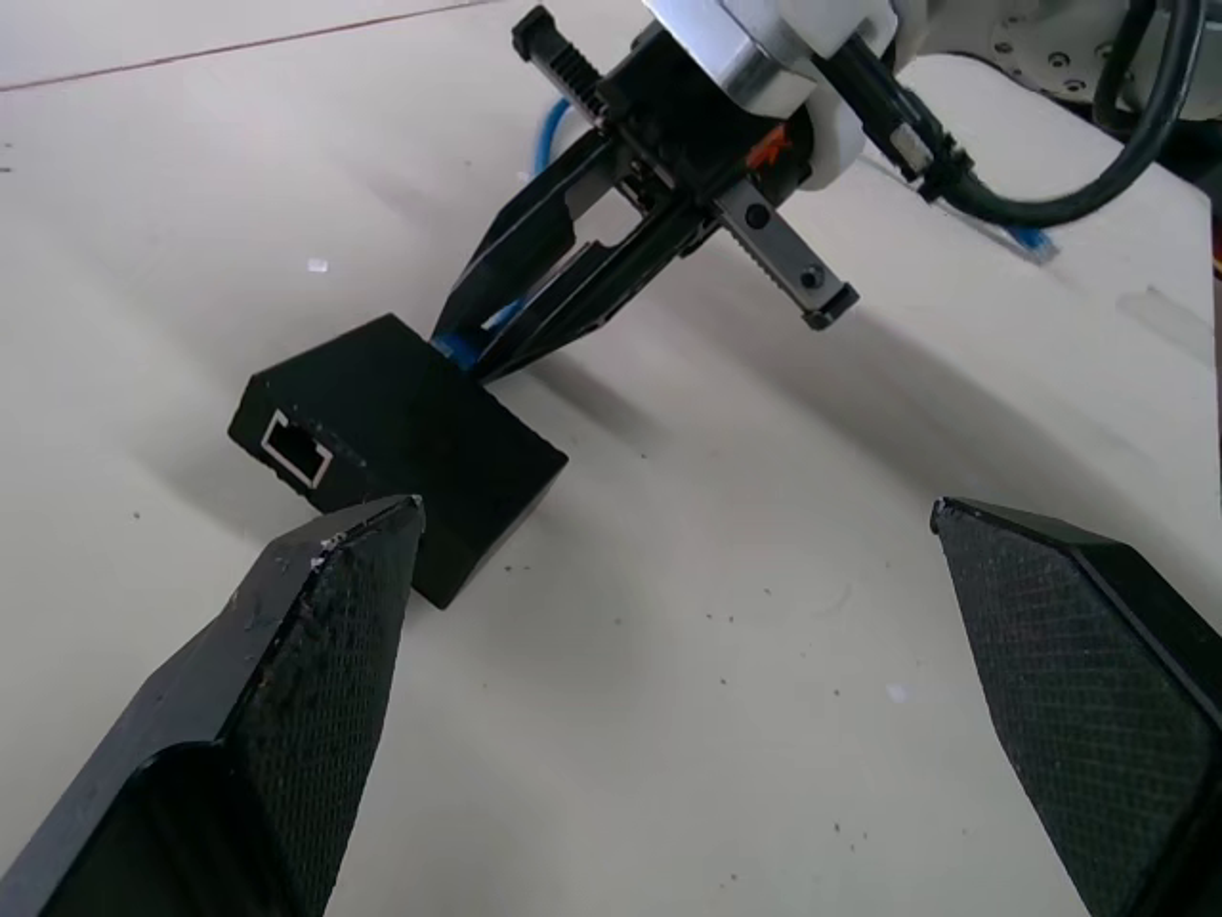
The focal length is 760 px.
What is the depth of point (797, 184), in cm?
20.7
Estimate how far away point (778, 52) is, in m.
0.143
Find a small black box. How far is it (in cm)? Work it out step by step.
Location: (363, 419)
Edges: (292, 359), (507, 536)
Apparent size = √((507 - 292)² + (536 - 359)²) = 278 px
Physical size ≈ 5.9 cm
Distance from the camera = focal length · physical size / apparent size = 760 · 5.9 / 278 = 16.1 cm
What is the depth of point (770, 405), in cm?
24.0
